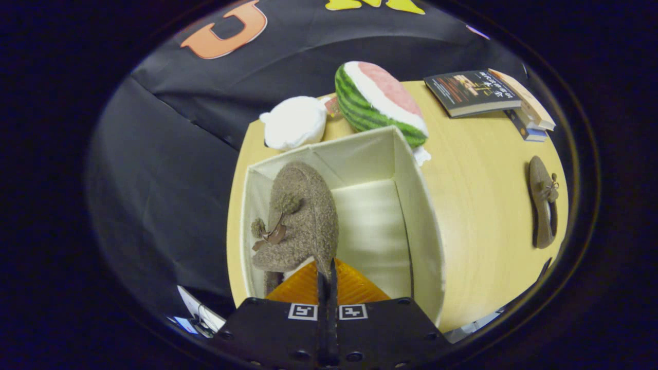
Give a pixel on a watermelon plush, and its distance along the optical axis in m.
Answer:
(378, 102), 0.233 m

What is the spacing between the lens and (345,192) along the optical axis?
321mm

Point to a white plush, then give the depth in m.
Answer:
[294,122], 0.307 m

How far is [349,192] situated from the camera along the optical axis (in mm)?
318

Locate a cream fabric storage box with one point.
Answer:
[420, 215]

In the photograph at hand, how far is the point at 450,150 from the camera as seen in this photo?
11.25 inches

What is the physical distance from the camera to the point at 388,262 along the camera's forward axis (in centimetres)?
23.8

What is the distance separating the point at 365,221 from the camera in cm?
28.4

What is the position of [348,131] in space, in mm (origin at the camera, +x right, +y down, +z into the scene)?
(36, -158, 385)

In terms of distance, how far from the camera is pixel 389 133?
0.16 metres

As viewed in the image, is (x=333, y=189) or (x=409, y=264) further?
(x=333, y=189)

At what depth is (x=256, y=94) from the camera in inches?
19.58

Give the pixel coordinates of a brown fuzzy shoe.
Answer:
[303, 215]

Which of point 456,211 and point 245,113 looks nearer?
point 456,211

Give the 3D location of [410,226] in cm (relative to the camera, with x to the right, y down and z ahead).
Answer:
(11.6, 6.7, 22.5)

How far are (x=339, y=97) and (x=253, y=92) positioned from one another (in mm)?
435

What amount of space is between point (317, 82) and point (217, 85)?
1.365 feet

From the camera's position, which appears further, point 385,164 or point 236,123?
point 236,123

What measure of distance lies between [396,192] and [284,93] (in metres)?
0.57

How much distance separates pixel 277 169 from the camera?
0.698 ft

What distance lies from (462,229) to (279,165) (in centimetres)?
32.6
